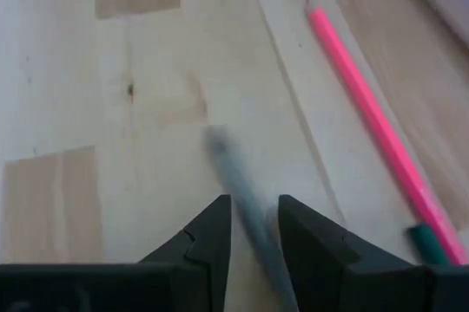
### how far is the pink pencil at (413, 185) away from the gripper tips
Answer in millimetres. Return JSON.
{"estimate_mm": 69}

